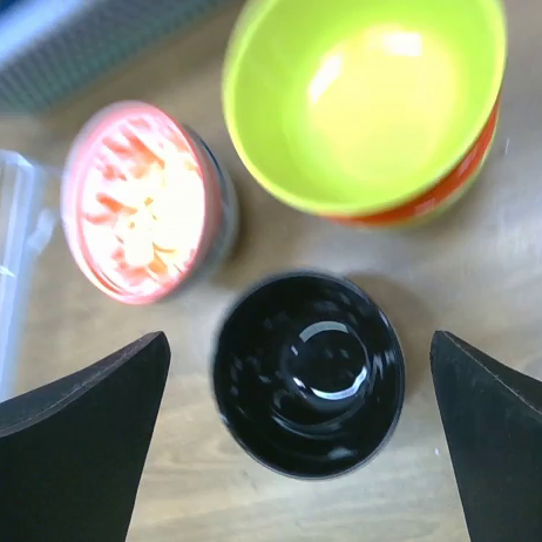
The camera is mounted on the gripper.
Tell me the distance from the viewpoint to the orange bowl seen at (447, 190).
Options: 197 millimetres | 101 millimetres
197 millimetres
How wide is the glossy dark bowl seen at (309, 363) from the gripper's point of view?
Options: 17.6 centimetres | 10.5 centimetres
10.5 centimetres
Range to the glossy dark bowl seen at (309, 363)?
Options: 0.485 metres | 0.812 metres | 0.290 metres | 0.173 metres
0.290 metres
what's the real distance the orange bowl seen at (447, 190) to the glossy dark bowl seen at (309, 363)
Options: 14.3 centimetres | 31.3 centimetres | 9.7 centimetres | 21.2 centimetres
14.3 centimetres
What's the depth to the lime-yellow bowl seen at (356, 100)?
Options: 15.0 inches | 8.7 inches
8.7 inches
